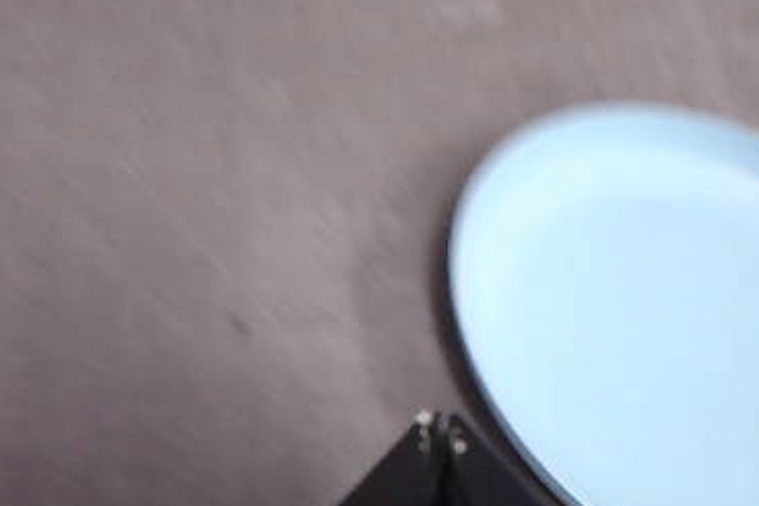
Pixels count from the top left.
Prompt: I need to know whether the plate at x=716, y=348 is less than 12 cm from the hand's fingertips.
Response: No

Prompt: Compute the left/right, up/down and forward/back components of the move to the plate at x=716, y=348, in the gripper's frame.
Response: Right: 9.9 cm; down: 7.6 cm; forward: 18.9 cm

